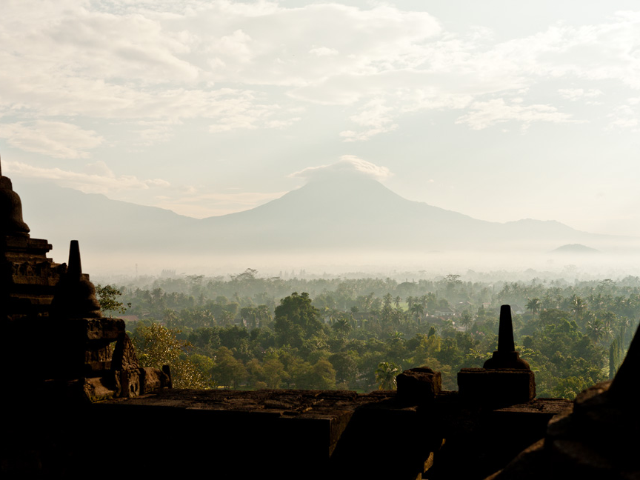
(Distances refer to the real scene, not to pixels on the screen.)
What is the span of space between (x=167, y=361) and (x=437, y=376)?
939 inches

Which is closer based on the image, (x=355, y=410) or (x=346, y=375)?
(x=355, y=410)

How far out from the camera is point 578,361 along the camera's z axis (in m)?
63.6

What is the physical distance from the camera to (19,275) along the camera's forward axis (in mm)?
9563

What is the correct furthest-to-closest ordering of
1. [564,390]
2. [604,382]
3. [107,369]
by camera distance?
[564,390]
[107,369]
[604,382]

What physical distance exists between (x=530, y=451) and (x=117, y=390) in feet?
22.5

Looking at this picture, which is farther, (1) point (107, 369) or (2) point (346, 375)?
(2) point (346, 375)

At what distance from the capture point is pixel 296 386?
63790 mm

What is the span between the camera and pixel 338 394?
323 inches

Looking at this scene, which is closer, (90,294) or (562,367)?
(90,294)

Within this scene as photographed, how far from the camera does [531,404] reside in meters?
6.79

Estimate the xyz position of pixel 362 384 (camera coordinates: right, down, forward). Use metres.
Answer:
(5.03, 17.03, 69.57)

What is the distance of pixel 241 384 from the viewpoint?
6596cm

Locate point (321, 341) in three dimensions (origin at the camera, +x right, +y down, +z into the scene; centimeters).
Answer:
(14, 1361, 7920)

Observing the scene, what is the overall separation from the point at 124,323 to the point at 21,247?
2.83 m

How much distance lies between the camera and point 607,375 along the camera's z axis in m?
66.4

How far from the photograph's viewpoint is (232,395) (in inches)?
337

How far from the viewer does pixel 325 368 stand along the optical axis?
2507 inches

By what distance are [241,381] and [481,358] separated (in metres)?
27.4

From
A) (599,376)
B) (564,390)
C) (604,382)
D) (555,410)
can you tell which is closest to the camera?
(604,382)

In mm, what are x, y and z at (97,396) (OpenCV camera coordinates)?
(-3213, 2259, 8437)

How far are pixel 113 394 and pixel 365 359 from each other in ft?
210

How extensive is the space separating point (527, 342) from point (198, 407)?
74.1 meters
